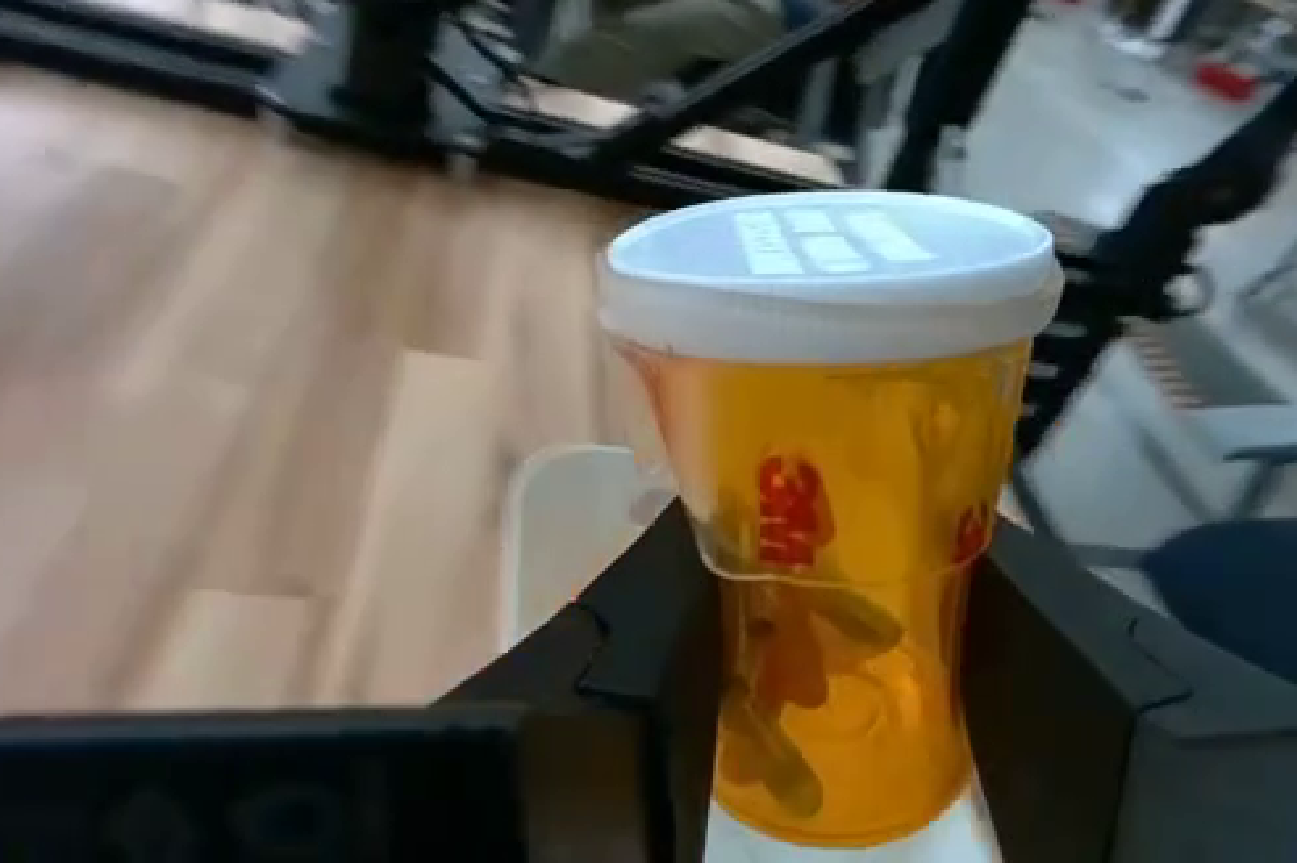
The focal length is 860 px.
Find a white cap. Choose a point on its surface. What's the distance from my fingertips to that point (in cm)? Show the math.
Where the fingertips would meet: pixel (846, 545), depth ≈ 11.0 cm
White cap: pixel (803, 274), depth ≈ 7.0 cm
Ahead = object depth - fingertip depth = 7.0 - 11.0 = -4.0 cm
Right of the fingertips ≈ -0.7 cm
Down from the fingertips ≈ -2.9 cm
Total distance = √(ahead² + right² + down²) = √((-4.0)² + (-0.7)² + (-2.9)²) = 5.0 cm
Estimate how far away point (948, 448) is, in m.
0.076
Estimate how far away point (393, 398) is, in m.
0.372
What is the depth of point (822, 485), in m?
0.074
